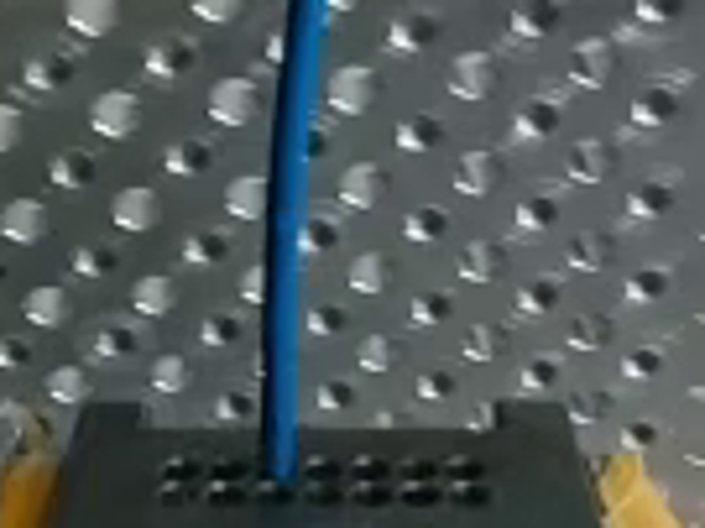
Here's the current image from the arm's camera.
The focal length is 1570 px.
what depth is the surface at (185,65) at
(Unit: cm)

The camera is 26 centimeters from the surface at (185,65).

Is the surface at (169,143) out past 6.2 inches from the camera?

yes

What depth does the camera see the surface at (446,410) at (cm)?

It's about 31 centimeters away.

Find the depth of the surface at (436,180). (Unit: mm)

Depth: 275 millimeters.

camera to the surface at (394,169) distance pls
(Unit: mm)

Around 273 millimeters.

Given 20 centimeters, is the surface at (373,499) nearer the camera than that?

yes

